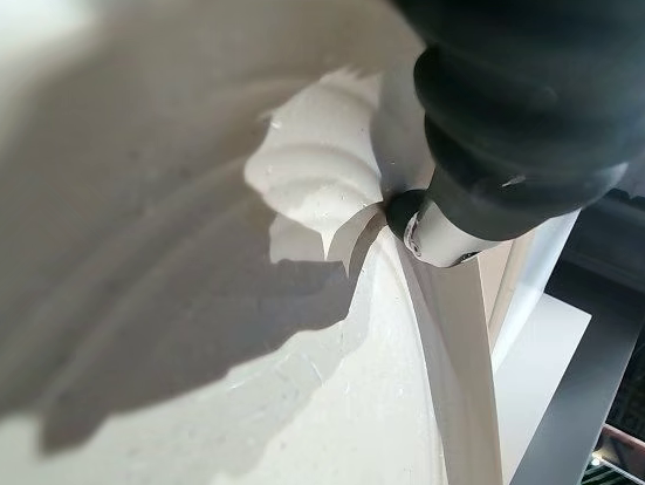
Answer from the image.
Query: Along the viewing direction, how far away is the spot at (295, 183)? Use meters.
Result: Close to 0.086 m.
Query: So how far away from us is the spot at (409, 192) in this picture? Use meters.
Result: That's 0.118 m.
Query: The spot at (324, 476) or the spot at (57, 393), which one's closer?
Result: Pretty sure it's the spot at (57, 393).
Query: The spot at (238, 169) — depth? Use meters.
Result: Depth: 0.073 m.
